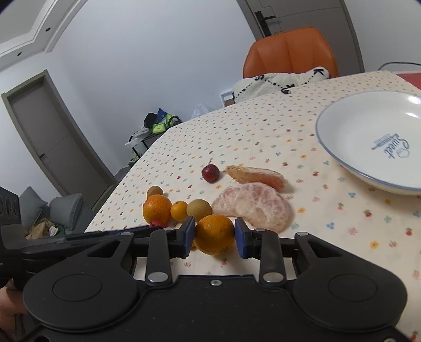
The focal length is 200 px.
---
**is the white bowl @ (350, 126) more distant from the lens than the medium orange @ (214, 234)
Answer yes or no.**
Yes

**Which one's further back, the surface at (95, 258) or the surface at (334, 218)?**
the surface at (334, 218)

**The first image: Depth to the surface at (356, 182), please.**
Depth: 163mm.

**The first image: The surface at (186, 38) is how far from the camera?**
I'd estimate 1449mm.

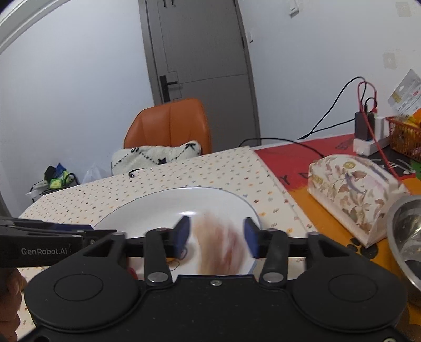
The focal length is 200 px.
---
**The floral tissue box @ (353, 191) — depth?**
About 178mm.

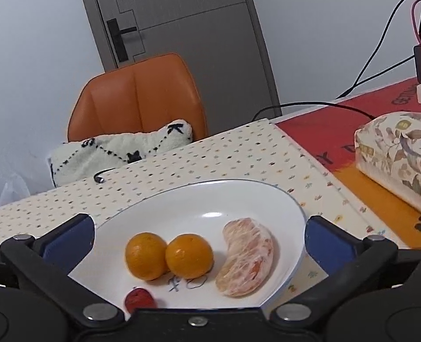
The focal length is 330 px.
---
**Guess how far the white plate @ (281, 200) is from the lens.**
Close to 284mm.

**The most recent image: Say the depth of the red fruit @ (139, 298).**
234mm, roughly.

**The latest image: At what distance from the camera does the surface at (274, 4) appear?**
Close to 1422mm.

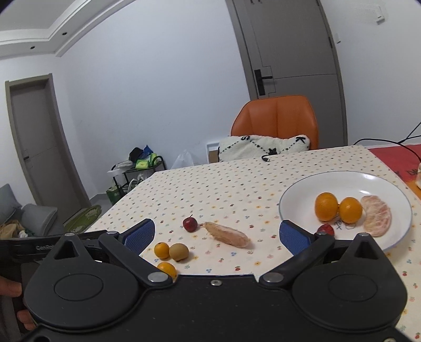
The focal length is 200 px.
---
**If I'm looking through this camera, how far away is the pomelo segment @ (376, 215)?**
The depth is 203mm.

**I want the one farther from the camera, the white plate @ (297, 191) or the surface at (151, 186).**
The surface at (151, 186) is more distant.

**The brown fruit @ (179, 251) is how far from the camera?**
Depth: 256mm.

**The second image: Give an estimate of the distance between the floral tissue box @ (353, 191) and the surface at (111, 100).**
1826mm

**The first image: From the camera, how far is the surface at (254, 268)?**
About 150mm.

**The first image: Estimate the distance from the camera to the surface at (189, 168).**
343mm or so.

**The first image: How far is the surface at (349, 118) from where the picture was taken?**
The camera is 217mm from the surface at (349, 118).

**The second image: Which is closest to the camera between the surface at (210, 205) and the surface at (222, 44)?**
It's the surface at (210, 205).

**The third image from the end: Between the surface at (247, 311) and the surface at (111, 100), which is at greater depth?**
That would be the surface at (111, 100).

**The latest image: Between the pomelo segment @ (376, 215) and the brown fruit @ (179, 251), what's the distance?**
It comes to 286mm.

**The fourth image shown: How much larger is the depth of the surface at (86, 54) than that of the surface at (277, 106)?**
Around 778mm, I think.

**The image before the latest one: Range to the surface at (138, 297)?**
Its depth is about 235mm.

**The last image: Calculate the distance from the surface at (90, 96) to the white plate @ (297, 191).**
They're about 2605mm apart.

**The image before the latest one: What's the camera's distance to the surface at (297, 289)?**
231mm.

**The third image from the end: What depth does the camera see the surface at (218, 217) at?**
Depth: 233mm.

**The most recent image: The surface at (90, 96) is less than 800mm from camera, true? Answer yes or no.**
No

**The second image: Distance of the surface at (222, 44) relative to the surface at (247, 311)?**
Approximately 1831mm.

